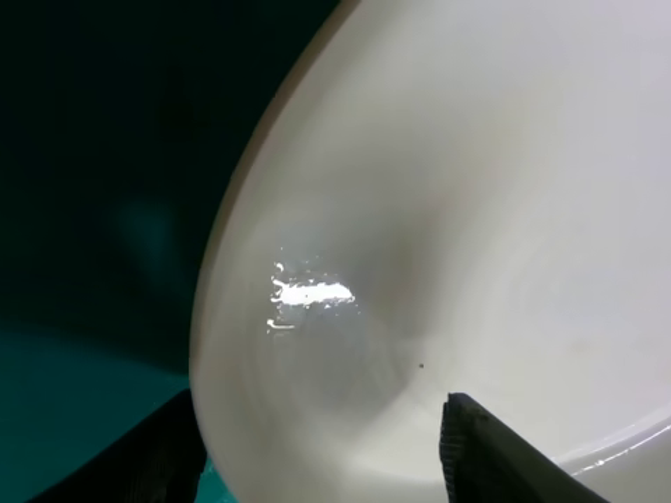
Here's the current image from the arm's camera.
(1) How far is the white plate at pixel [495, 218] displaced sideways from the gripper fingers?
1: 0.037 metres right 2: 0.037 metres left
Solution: 1
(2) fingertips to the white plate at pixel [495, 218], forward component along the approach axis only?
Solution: 0.020 metres
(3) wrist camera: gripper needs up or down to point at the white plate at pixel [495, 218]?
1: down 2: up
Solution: 2
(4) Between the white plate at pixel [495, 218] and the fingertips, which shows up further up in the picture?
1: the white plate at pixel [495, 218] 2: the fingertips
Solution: 1
